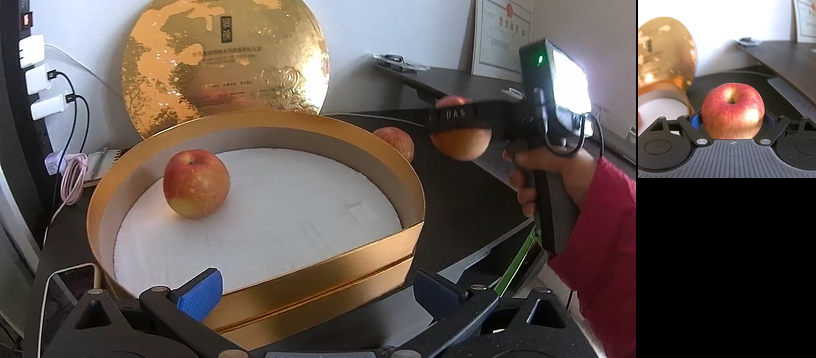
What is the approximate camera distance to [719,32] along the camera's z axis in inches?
16.74

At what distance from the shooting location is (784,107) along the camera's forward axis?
0.947ft

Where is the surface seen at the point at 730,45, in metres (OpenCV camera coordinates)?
(0.016, -0.201, 0.467)

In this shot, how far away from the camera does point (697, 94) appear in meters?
0.396

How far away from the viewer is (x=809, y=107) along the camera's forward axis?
0.259 metres

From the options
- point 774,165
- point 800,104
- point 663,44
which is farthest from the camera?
point 663,44

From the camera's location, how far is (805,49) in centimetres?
34.6

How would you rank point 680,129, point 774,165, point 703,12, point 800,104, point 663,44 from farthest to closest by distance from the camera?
point 703,12
point 663,44
point 800,104
point 680,129
point 774,165

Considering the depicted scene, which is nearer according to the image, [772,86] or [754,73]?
[772,86]

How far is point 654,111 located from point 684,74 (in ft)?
0.582

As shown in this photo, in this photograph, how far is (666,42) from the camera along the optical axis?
32.2 cm

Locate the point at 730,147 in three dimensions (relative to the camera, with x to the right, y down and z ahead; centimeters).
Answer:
(0.2, 3.3, 5.4)

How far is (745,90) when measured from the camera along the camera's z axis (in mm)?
113

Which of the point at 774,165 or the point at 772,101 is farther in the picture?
the point at 772,101

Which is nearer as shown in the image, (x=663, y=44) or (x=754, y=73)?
(x=663, y=44)

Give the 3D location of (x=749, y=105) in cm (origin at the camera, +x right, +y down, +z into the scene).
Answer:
(2.1, 1.5, 9.7)

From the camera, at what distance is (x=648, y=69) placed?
333mm

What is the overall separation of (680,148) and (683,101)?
0.280 metres

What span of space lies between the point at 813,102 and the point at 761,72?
0.379 m

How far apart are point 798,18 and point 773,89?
453mm

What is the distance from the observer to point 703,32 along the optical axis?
1.349 feet

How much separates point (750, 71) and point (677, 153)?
490 millimetres

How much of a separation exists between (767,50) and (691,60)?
264mm
